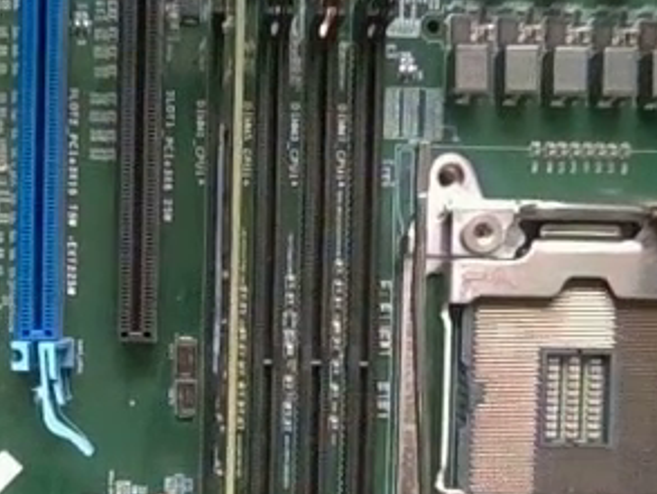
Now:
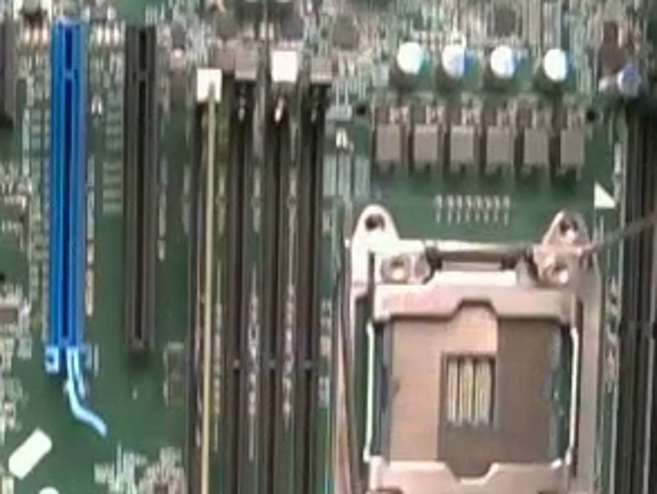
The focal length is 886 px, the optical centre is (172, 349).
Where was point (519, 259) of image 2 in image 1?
[643, 223]
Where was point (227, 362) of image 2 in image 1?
[255, 360]
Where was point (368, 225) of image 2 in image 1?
[443, 179]
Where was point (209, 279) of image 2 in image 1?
[232, 249]
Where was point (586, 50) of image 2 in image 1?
out of view
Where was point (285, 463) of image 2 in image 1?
out of view
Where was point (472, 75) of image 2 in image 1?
out of view
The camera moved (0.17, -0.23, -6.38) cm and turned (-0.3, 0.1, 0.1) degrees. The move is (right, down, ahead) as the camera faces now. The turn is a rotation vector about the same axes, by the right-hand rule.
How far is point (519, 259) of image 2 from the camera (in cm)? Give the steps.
In image 1: (643, 223)
Lens distortion: small
Without the rotation = (643, 223) rotated by (0.3, -0.1, -0.1) degrees = (641, 218)
Shift in x = 641 − 519 = 122 px
Pixels from centre = 641 − 172 = 469 px
Depth = (focal length × move right − pixels from centre × move ahead) / shift = (886 × 0.17 − 469 × (-6.38)) / 122 = (150.62 − (-2992.22)) / 122 = 3142.84 / 122 = 25.8 cm
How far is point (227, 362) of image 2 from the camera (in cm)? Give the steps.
In image 1: (255, 360)
Lens distortion: small
Without the rotation = (255, 360) rotated by (0.3, -0.1, -0.1) degrees = (253, 355)
Shift in x = 253 − 227 = 26 px
Pixels from centre = 253 − 172 = 81 px
Depth = (focal length × move right − pixels from centre × move ahead) / shift = (886 × 0.17 − 81 × (-6.38)) / 26 = (150.62 − (-516.78)) / 26 = 667.4 / 26 = 25.7 cm
